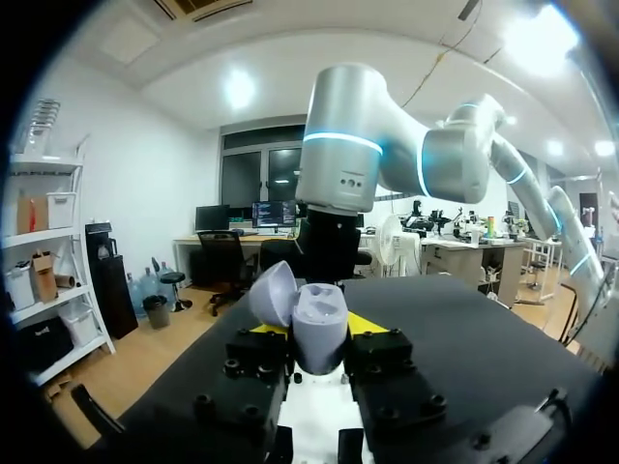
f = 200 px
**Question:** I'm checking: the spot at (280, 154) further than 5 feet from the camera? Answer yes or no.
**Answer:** Yes.

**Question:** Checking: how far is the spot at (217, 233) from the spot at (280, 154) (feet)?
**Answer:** 5.8

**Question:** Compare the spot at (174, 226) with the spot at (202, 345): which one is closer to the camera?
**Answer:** spot at (202, 345)

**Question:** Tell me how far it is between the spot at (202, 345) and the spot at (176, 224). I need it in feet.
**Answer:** 8.6

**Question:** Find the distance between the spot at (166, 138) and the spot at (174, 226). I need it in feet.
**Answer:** 3.9

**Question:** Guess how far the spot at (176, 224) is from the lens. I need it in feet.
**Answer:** 7.4

